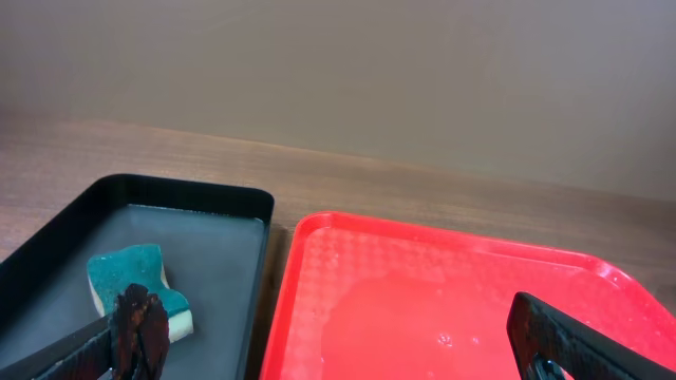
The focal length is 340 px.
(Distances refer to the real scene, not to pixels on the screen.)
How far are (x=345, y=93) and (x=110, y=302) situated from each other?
43.6 centimetres

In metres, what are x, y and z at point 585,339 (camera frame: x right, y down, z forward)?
(0.049, 0.030, 0.067)

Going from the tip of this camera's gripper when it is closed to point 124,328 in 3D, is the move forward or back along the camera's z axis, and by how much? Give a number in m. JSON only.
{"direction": "back", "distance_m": 0.018}

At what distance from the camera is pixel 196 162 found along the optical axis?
50.4cm

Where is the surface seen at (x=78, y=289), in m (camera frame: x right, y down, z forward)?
(-0.215, 0.082, 0.280)

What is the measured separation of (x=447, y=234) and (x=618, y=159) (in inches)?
19.00

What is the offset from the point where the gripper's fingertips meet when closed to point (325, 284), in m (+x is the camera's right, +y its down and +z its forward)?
(-0.012, 0.057, 0.239)

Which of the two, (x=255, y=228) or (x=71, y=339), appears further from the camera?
(x=255, y=228)

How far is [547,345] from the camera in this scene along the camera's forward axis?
0.078 meters

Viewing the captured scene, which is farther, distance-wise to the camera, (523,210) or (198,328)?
(523,210)

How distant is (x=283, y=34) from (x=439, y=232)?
0.365 meters

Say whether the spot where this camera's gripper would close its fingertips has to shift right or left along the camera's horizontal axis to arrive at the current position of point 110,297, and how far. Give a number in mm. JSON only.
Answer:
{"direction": "left", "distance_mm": 168}

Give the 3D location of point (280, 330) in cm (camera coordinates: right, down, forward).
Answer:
(-4.6, 11.1, 27.1)

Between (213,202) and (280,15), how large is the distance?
0.973ft

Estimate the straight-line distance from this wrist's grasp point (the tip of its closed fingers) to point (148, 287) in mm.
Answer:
226

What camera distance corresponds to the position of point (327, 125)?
0.591 metres

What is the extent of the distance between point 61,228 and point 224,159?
0.249 meters

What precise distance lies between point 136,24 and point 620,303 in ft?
2.377

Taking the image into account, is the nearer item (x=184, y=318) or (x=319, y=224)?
(x=184, y=318)

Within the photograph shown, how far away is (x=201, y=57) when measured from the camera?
1.718ft

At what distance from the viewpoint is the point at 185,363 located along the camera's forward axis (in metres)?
0.243

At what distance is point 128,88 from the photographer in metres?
0.542

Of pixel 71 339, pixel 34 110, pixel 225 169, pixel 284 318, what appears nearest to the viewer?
pixel 71 339

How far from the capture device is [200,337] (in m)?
0.262

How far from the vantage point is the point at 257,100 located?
563mm

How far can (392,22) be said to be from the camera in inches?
20.11

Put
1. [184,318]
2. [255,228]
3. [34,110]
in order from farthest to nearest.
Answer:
[34,110]
[255,228]
[184,318]
